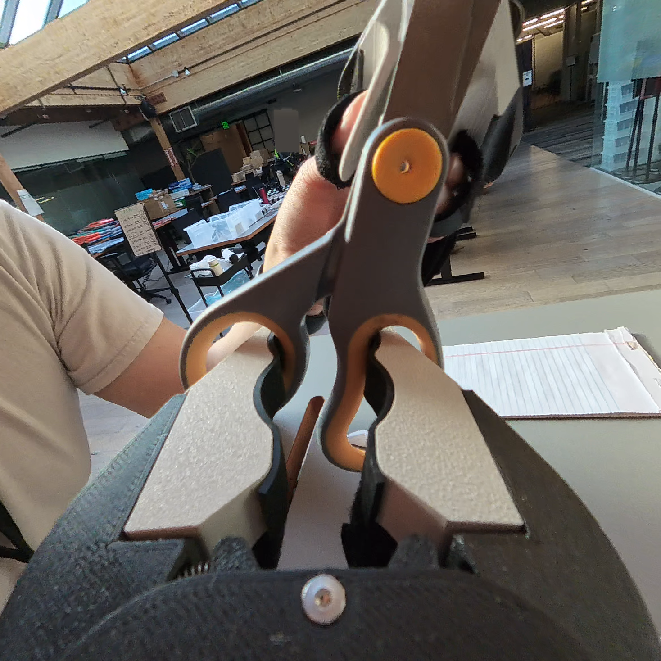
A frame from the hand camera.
What's the range from the camera to pixel (528, 224)?
3.6 m or so.

From this vantage point, how far off is pixel (160, 290)?
It's roughly 4.7 m from the lens.

Looking at this photo, what's the depth of pixel (582, 262)?
2.7 m, roughly.

How far back from the lens is pixel (617, 93)?
Pixel (617, 93) sits about 4.0 m away.

Depth to pixel (639, 236), please.
2.8 m.

what's the real distance pixel (528, 224) to pixel (160, 290)
Straight line: 4.3 m.

Depth estimate for pixel (506, 294), please.
The depth is 2.6 m.

What is the true 3D distance from pixel (491, 109) to pixel (639, 236)?
Close to 3.5 m.

